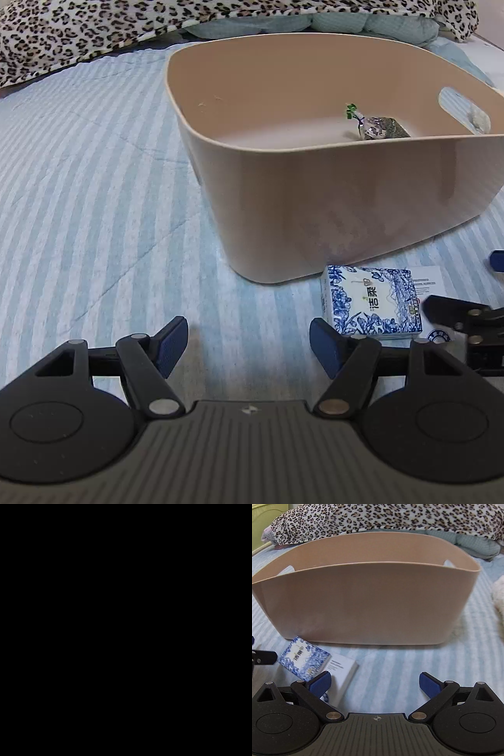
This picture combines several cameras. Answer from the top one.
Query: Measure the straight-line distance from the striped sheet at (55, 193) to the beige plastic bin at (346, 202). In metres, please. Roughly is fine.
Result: 0.27 metres
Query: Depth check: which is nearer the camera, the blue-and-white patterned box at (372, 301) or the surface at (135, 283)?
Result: the blue-and-white patterned box at (372, 301)
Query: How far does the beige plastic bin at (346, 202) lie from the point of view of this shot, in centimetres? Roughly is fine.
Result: 13 centimetres
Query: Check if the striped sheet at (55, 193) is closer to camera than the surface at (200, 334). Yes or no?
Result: no
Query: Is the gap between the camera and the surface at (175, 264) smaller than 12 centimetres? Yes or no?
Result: no
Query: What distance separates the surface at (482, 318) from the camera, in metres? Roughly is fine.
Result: 0.11 metres
